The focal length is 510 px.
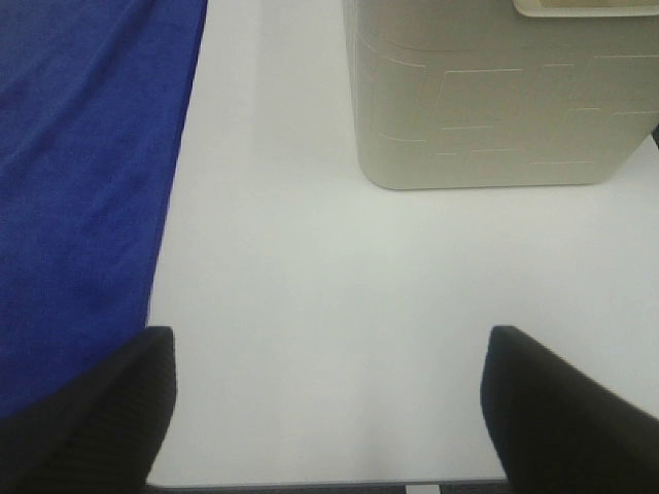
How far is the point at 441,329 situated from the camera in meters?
0.35

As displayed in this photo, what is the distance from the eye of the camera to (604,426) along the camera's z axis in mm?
77

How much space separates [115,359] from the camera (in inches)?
3.85

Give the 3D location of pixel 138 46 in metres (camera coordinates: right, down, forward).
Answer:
(-0.188, -0.180, 0.512)

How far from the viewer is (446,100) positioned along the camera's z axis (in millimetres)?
329

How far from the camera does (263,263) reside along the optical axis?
380mm

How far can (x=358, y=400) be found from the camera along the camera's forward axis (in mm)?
326

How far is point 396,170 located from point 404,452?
0.651 ft

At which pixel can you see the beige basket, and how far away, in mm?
(494, 114), 342 mm

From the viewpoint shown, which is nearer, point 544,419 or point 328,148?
point 544,419

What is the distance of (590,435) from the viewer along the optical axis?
79 millimetres

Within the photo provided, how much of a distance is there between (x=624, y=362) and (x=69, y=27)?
572mm

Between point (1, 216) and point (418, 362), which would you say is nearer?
point (418, 362)

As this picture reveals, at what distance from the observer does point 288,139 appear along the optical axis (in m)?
0.45

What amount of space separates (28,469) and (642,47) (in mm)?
345

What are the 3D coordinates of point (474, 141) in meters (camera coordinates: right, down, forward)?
(0.102, -0.062, 0.367)

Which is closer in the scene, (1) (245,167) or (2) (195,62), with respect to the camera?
(1) (245,167)

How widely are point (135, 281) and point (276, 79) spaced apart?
0.775 feet
